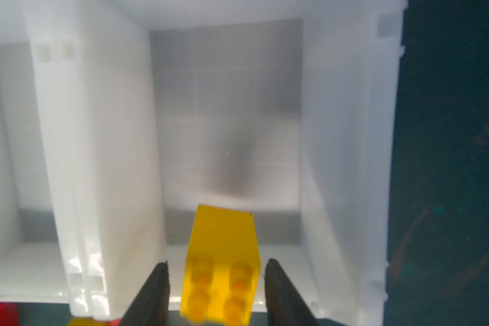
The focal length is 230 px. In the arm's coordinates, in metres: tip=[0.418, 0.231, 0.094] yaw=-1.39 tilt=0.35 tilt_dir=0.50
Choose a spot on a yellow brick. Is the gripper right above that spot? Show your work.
Yellow brick: at (223, 263)
Spot straight below the gripper: (209, 270)
Gap right in the picture ≈ 0.006 m
Gap up in the picture ≈ 0.002 m
Picture right, in the arm's axes = (cos(yaw), sin(yaw)) = (cos(-1.39), sin(-1.39)) = (0.180, -0.984)
Picture up, in the arm's axes = (-sin(yaw), cos(yaw)) = (0.984, 0.180)
Move = gap right · picture right + gap up · picture up = 0.006 · (0.180, -0.984) + 0.002 · (0.984, 0.180) = (0.003, -0.006) m
Target = tip + move = (0.418, 0.231) + (0.003, -0.006) = (0.421, 0.225) m
Length of the move = √(0.003² + (-0.006)²) = 0.007 m
Lined up (within 0.02 m)? 0.007 < 0.02, so yes
